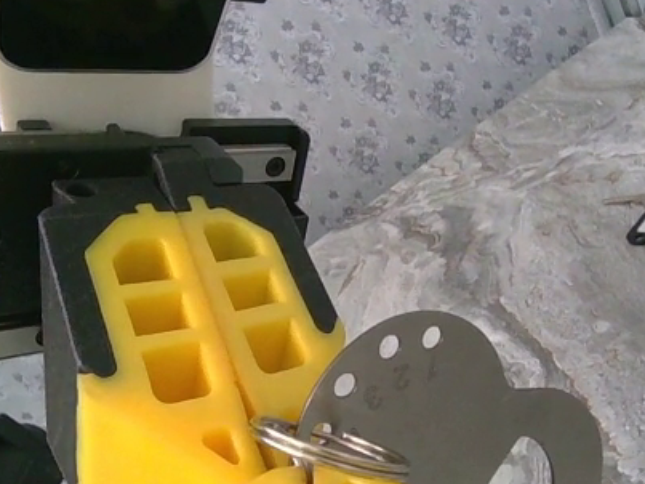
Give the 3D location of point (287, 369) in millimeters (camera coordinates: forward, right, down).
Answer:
(119, -7, 24)

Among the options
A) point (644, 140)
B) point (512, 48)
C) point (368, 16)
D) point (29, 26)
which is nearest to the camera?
point (29, 26)

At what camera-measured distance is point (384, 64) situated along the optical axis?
0.739 metres

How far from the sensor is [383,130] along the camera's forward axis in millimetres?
764

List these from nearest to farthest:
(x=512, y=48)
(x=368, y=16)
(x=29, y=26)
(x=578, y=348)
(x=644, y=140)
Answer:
(x=29, y=26) < (x=578, y=348) < (x=644, y=140) < (x=368, y=16) < (x=512, y=48)

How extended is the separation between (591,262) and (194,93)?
380 millimetres

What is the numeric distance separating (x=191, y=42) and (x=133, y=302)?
0.061 meters

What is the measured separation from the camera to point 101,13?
12.4 cm

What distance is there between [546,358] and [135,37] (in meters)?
0.352

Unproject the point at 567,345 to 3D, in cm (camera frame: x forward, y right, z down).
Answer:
(40.6, 15.8, 6.7)

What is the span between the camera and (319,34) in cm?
70.6

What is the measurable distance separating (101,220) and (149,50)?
4.1cm

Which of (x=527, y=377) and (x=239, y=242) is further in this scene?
(x=527, y=377)

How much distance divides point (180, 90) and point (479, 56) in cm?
68.6

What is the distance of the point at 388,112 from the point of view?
2.488ft

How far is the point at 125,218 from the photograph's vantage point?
12.1 centimetres

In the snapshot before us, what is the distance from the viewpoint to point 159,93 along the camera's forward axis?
146 mm

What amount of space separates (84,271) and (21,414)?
0.740 metres

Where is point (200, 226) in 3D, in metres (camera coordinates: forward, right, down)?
(0.125, -0.025, -0.003)

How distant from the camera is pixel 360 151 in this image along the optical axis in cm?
76.4

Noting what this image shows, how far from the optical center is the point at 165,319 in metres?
0.112

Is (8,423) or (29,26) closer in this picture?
(29,26)

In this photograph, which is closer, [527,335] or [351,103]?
[527,335]
